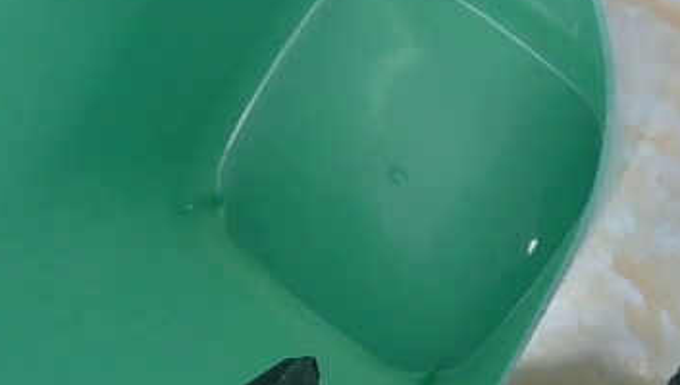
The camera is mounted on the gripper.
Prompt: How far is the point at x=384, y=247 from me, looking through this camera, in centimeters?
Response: ~41.5 cm.

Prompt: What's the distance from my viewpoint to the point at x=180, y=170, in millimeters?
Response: ~423 mm.

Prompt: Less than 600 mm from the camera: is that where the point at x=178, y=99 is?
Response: Yes.

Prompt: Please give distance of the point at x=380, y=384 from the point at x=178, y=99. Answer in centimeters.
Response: ~16.3 cm.

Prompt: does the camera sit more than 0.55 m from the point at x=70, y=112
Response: No.

